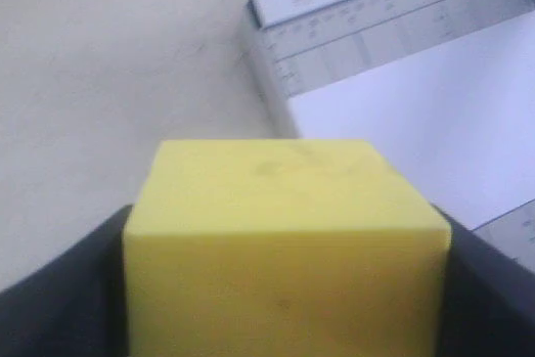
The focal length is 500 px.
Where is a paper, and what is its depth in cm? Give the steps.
Location: (492, 117)
Endpoints: (436, 47), (496, 215)
Size in the image = √((496 - 436)² + (215 - 47)²) = 178 px
Real size ≈ 10.4 cm
Distance from the camera = focal length · real size / size in the image = 500 · 10.4 / 178 = 29.2 cm
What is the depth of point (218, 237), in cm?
9.1
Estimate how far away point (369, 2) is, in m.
0.292
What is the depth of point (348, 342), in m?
0.098
